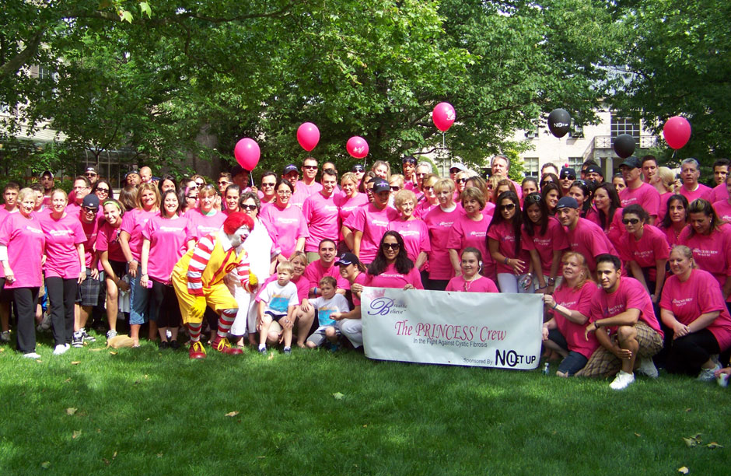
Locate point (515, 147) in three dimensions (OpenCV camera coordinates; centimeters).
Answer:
(637, -384, 2928)

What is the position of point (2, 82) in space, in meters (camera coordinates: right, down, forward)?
(-7.44, -3.20, 14.19)

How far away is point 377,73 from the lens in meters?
21.1

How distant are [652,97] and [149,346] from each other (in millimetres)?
19938

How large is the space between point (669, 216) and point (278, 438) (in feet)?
16.5

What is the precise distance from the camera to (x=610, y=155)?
48469 mm

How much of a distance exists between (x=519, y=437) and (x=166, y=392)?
320 cm

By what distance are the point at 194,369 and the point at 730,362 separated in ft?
17.7

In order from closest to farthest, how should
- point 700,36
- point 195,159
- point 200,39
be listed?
point 200,39 < point 700,36 < point 195,159

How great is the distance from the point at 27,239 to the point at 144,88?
1197cm

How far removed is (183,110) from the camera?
20984mm

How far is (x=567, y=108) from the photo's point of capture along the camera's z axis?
23.6 metres

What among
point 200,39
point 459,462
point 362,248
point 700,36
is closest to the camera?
point 459,462

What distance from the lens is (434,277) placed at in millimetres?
8367

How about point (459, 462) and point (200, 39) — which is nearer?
point (459, 462)

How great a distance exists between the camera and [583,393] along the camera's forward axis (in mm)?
6309

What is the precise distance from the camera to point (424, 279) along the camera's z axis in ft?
28.9

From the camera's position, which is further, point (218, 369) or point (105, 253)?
point (105, 253)

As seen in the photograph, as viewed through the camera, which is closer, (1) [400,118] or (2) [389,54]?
(2) [389,54]

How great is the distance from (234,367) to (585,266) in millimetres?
3852

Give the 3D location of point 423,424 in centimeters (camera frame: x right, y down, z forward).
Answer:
(46, 149, 553)

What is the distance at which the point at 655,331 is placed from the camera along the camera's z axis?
269 inches

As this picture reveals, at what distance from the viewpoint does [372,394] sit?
628 cm
